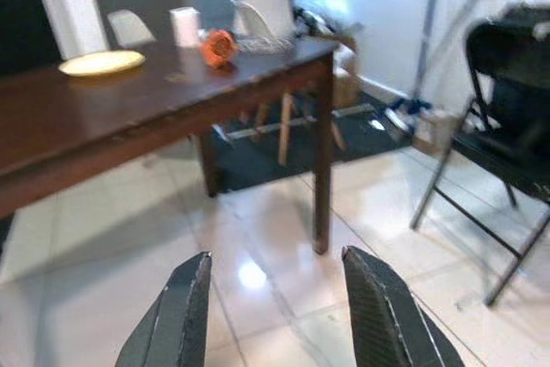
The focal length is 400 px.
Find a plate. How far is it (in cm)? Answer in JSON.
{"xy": [102, 62], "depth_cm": 103.3}
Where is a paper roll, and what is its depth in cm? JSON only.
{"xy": [184, 17], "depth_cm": 108.7}
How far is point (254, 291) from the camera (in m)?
1.22
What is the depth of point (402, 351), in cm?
7.4
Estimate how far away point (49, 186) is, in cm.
64.3
